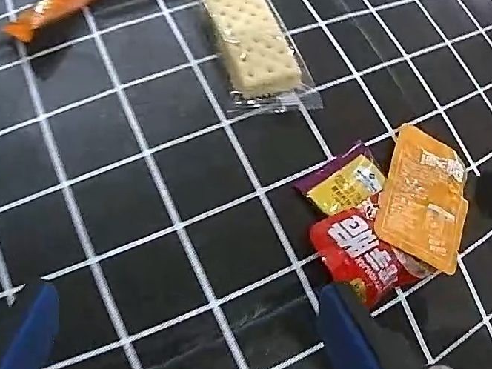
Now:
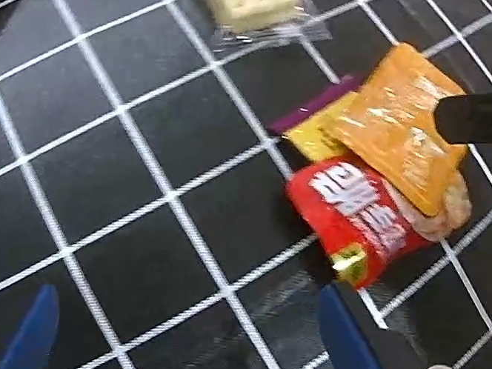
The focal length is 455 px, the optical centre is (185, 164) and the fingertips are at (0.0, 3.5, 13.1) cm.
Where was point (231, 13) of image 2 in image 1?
[244, 81]
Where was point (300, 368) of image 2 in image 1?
out of view
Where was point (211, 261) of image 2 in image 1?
[204, 280]
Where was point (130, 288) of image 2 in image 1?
[136, 294]
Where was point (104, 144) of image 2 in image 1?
[131, 179]
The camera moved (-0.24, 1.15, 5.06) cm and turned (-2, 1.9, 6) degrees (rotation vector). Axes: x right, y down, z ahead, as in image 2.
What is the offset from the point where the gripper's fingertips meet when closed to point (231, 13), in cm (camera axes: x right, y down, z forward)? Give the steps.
In image 1: (244, 81)
Lens distortion: too large to triangulate
Depth ≈ 20.1 cm
Right of the camera ≈ 2.1 cm
Down from the camera ≈ -7.0 cm
Offset = (right, down, depth) - fingertips = (2.1, -7.0, 20.1) - (0.0, 3.5, 13.1) = (2.1, -10.5, 7.0) cm
Would the fingertips close on that exact spot? no
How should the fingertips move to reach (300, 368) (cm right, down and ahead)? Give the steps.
In image 1: out of view, so can't triangulate
Depth ≈ 15.9 cm
Right of the camera ≈ 4.4 cm
Down from the camera ≈ 7.9 cm
Offset = (right, down, depth) - fingertips = (4.4, 7.9, 15.9) - (0.0, 3.5, 13.1) = (4.4, 4.4, 2.8) cm
Would the fingertips close on that exact spot? no
